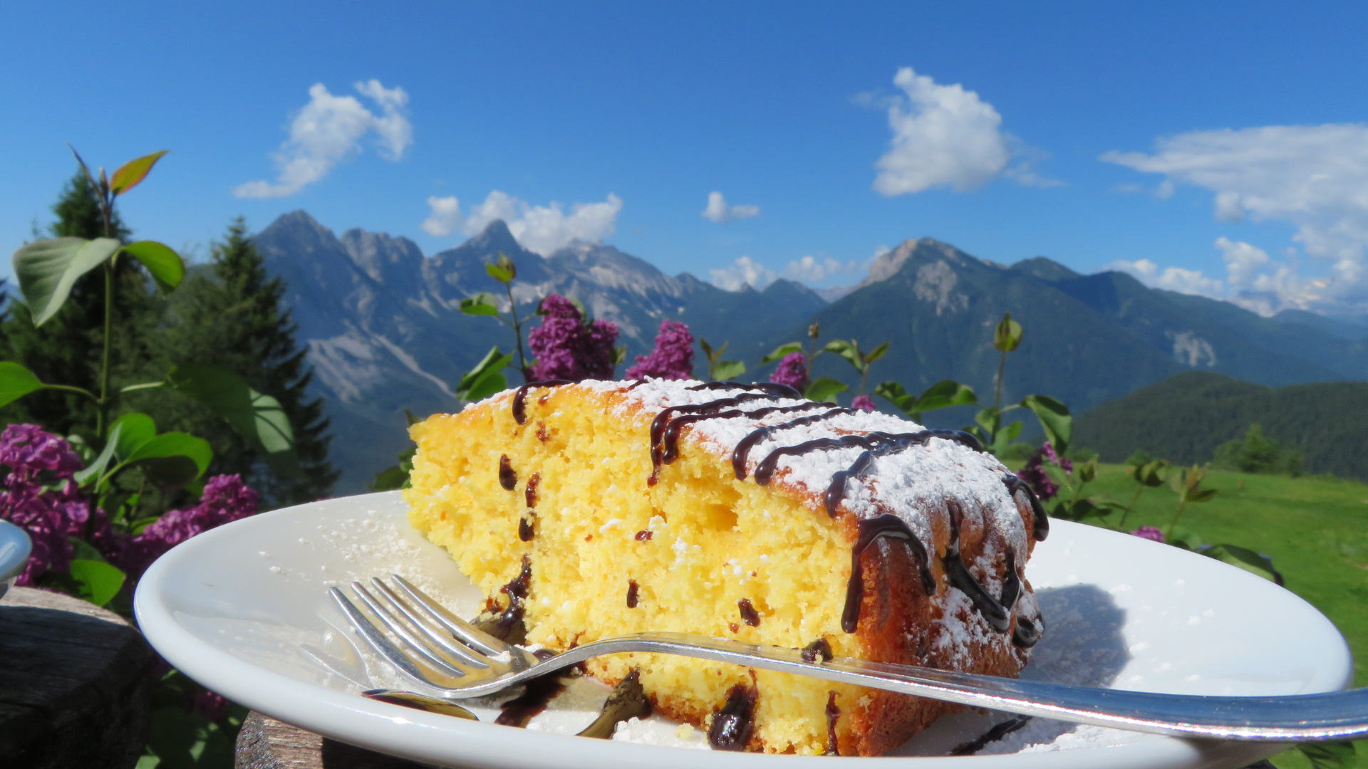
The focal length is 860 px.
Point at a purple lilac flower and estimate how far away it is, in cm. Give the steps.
Position in the image: (189, 522)
Endpoints: (115, 564), (249, 488)
Span in the image = √((249 - 115)² + (564 - 488)²) = 154 px
Physical span ≈ 8.4 cm
Depth = focal length × physical span / span in the image = 860 × 8.4 / 154 = 46.9 cm
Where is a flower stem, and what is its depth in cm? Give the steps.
Position in the image: (105, 362)
Endpoints: (100, 438), (105, 225)
Span in the image = √((105 - 100)² + (438 - 225)²) = 213 px
Physical span ≈ 12.1 cm
Depth = focal length × physical span / span in the image = 860 × 12.1 / 213 = 48.9 cm
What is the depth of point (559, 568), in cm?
38.3
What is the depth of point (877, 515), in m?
0.28
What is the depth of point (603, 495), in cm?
36.4
